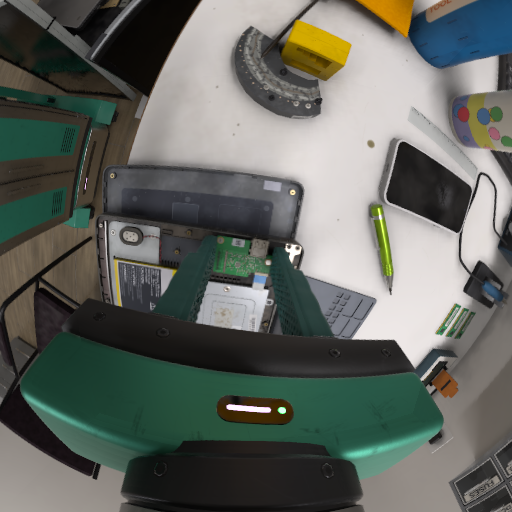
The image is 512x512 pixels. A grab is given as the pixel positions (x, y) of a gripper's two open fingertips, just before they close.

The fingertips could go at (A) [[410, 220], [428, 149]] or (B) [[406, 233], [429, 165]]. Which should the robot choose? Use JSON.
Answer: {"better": "A", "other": "finger_hits_object"}

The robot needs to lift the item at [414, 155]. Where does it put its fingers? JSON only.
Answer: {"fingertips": [[421, 225], [440, 158]]}

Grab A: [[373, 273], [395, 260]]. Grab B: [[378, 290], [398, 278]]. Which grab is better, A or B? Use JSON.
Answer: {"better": "A", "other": "off_balance"}

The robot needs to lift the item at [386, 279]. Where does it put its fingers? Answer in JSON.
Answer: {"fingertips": [[369, 260], [395, 247]]}

